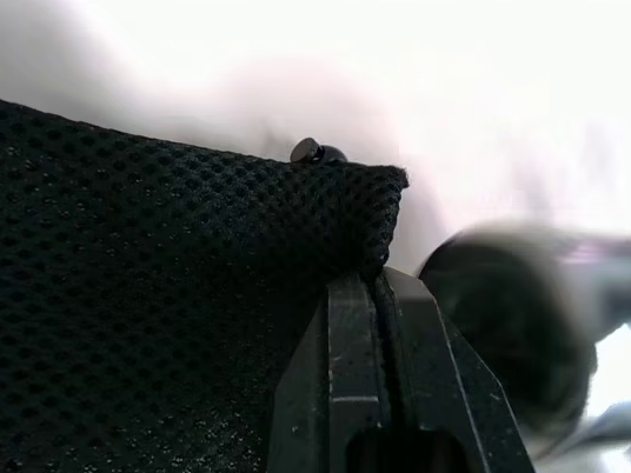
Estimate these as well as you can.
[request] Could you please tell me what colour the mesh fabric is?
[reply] Black
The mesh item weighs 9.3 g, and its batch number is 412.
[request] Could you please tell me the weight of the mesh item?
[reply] 9.3 g
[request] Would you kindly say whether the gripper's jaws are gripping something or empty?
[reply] Gripping something
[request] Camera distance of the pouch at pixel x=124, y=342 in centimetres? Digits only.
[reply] 9.7
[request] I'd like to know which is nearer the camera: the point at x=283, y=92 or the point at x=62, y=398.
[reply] point at x=62, y=398
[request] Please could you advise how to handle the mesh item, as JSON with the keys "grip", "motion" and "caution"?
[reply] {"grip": "pinch the fabric firmly near its edge", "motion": "lift slowly and let it hang freely", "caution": "avoid snagging or tearing the mesh"}
